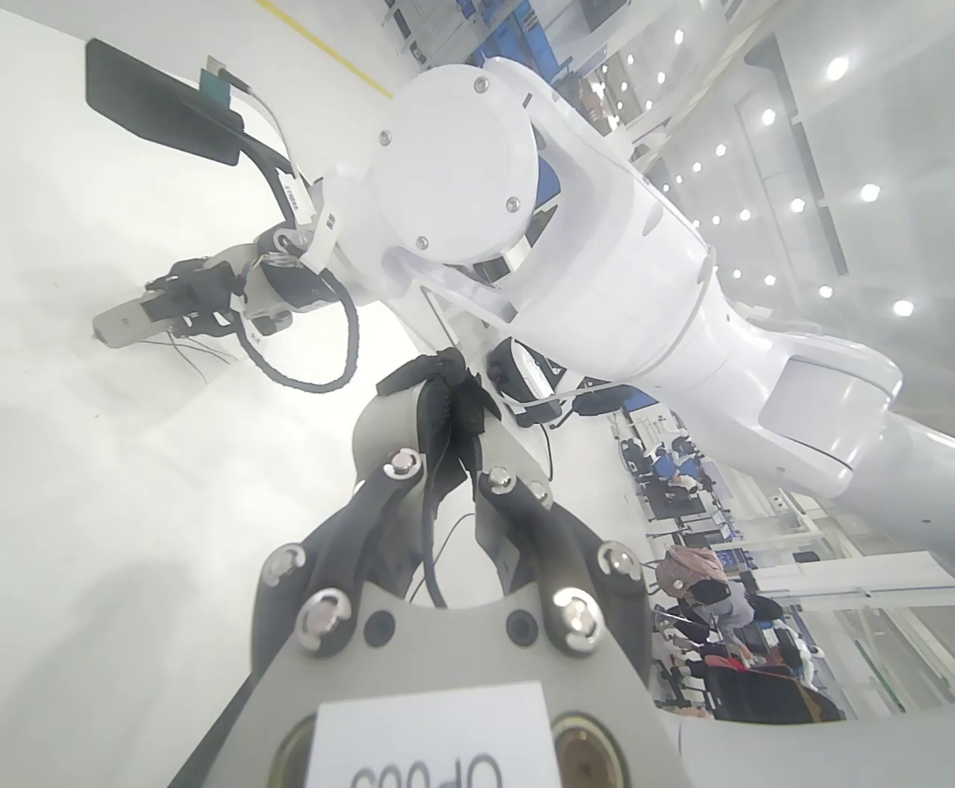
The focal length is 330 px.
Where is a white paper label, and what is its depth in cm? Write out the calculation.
Position in the image: (482, 737)
Edge pixels: (315, 735), (550, 735)
Apparent size = 550 - 315 = 235 px
Physical size ≈ 3.4 cm
Distance = focal length · physical size / apparent size = 330 · 3.4 / 235 = 4.8 cm
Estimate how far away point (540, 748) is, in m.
0.047
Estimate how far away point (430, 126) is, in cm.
14.2
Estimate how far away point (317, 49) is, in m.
2.290
